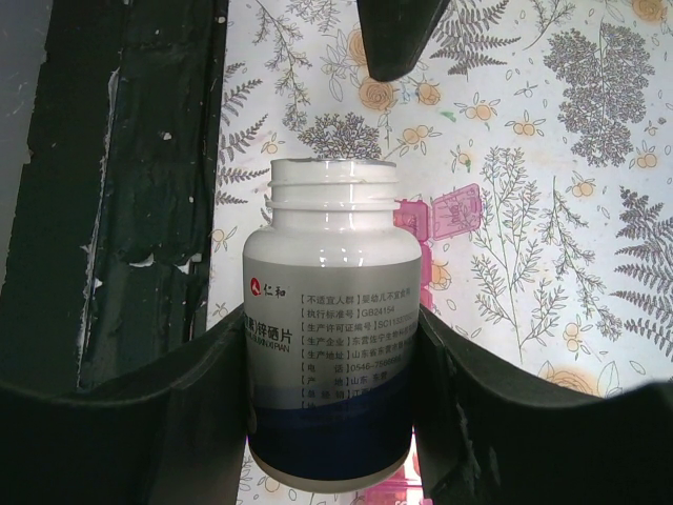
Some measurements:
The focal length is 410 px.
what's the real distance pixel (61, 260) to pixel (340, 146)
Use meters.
0.20
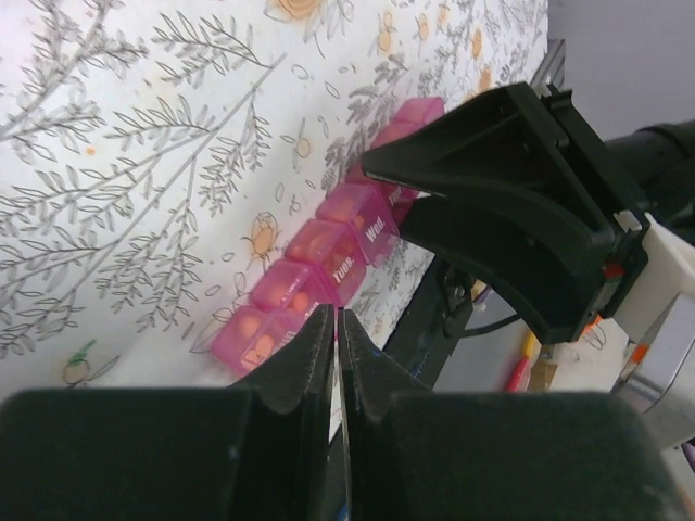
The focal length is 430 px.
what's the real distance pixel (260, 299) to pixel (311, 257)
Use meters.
0.03
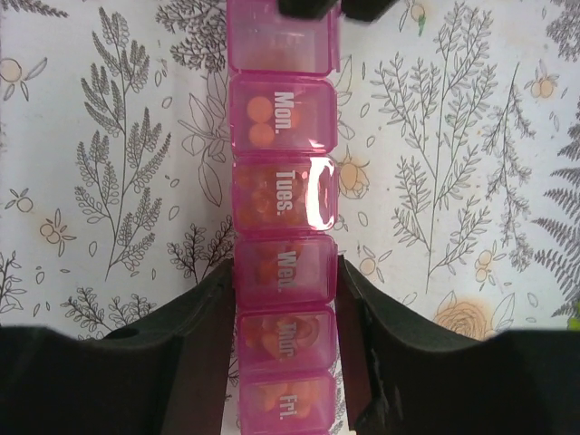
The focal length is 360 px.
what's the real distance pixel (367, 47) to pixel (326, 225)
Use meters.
0.10
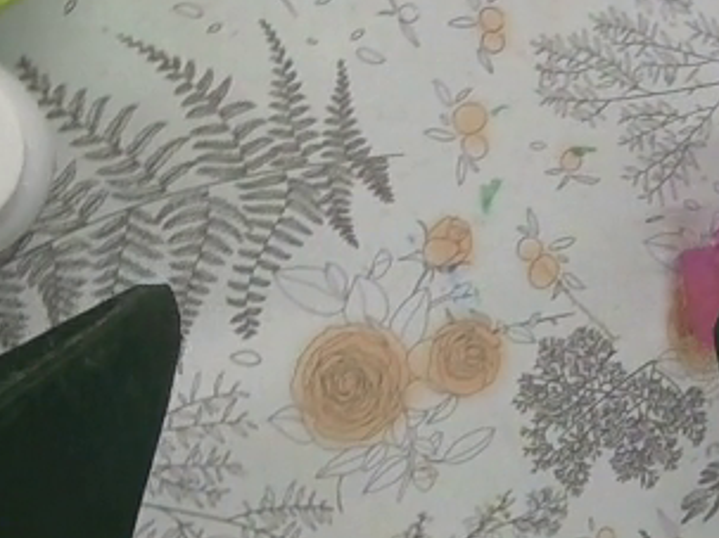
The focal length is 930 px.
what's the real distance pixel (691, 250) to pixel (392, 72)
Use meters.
0.14
